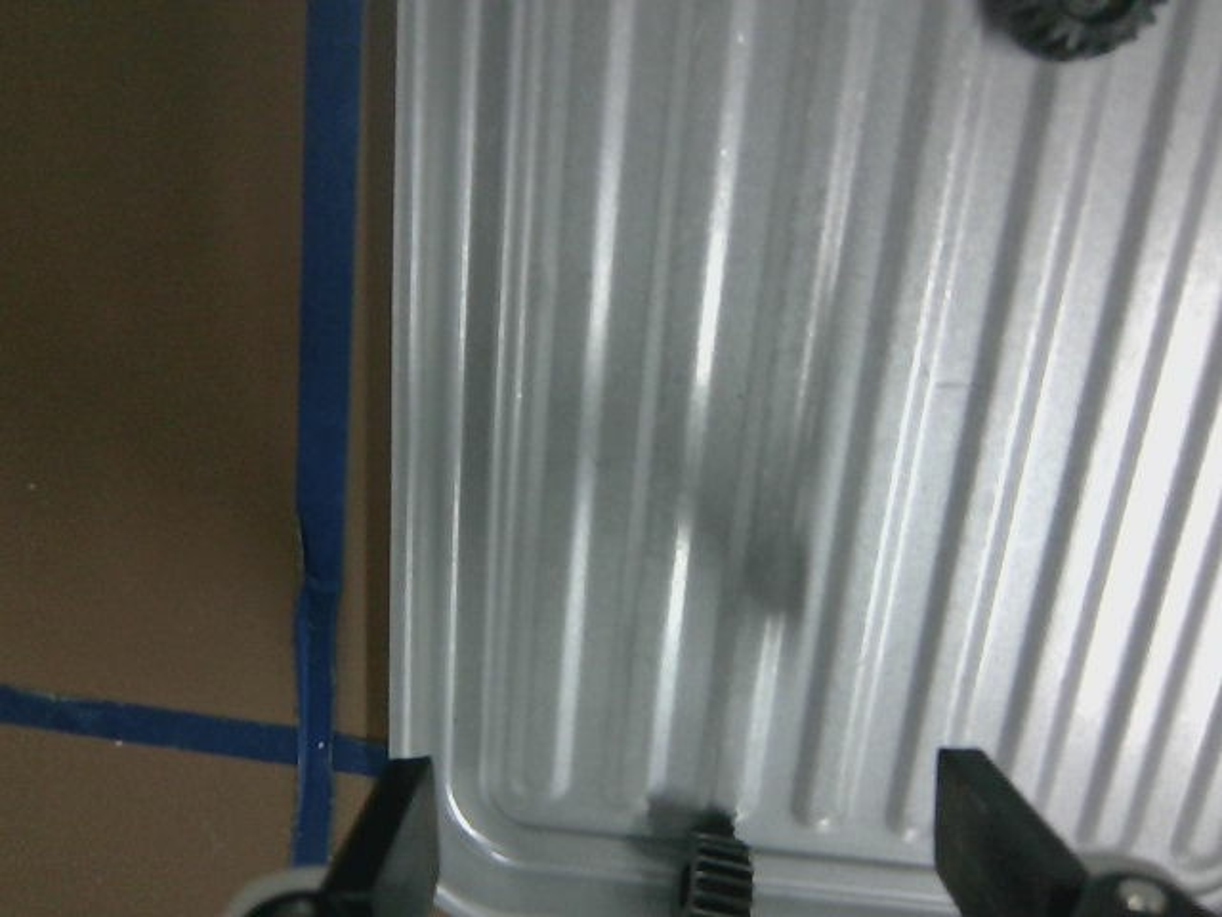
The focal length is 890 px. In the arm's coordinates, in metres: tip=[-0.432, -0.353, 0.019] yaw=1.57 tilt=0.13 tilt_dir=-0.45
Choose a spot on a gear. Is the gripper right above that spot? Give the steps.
Gear: pixel (718, 879)
Spot straight below the gripper: (678, 700)
Offset right in the image: about 0.008 m
Offset up in the image: about -0.039 m
Image right, in the arm's axes = (cos(yaw), sin(yaw)) = (cos(1.57), sin(1.57)) = (0.001, 1.000)
Image up, in the arm's axes = (-sin(yaw), cos(yaw)) = (-1.000, 0.001)
Move = offset right * image right + offset up * image up = 0.008 * (0.001, 1.000) + (-0.039) * (-1.000, 0.001) = (0.039, 0.008) m
Goal = tip + move = (-0.432, -0.353) + (0.039, 0.008) = (-0.393, -0.345) m
Distance to move = sqrt(0.039^2 + 0.008^2) = 0.040 m
Lined up (within 0.02 m)? 0.040 >= 0.02, so no
